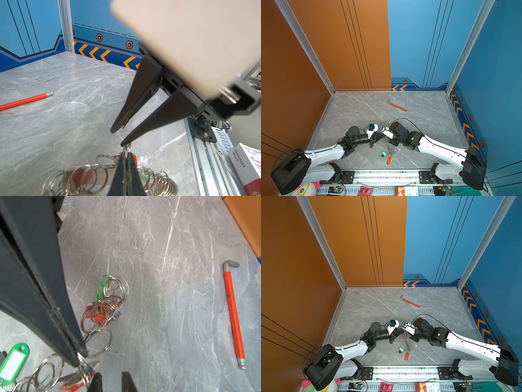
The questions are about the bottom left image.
the green-tagged key at pixel (11, 364) camera distance - 18.0 cm.
depth of pixel (251, 291) - 43.1 cm.
measured depth of pixel (38, 284) - 6.2 cm.
pixel (212, 342) vs pixel (46, 239) closest - Pixel (46, 239).
